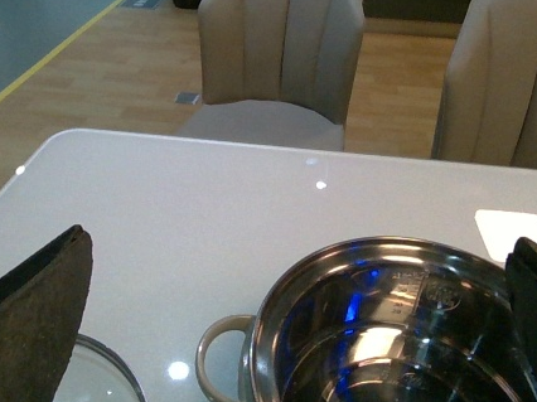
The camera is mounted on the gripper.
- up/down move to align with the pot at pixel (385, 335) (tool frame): down by 278 mm
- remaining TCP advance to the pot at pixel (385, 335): 203 mm
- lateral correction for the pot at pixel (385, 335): right
